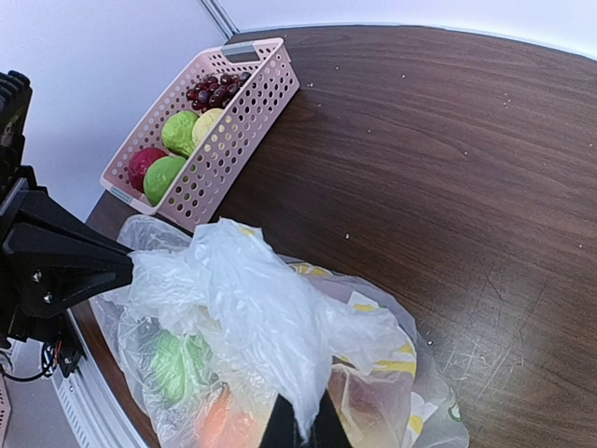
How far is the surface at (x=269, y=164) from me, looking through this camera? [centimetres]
40 centimetres

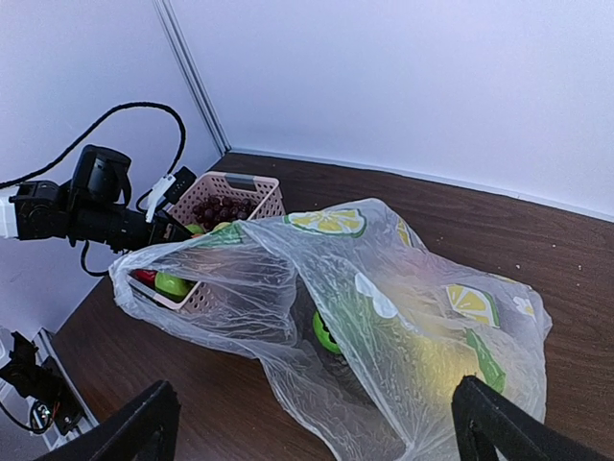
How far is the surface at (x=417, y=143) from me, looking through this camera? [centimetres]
60 centimetres

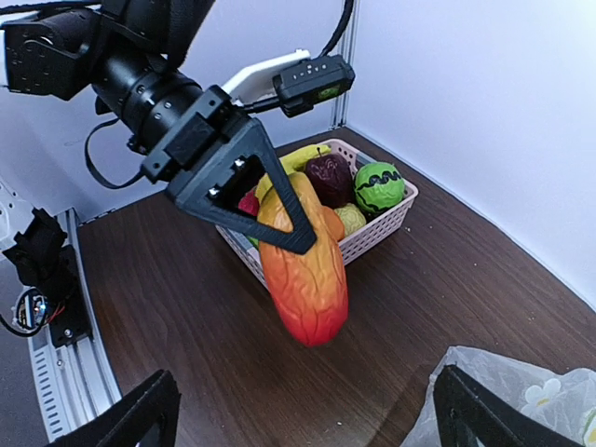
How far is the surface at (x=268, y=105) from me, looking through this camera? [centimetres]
21 centimetres

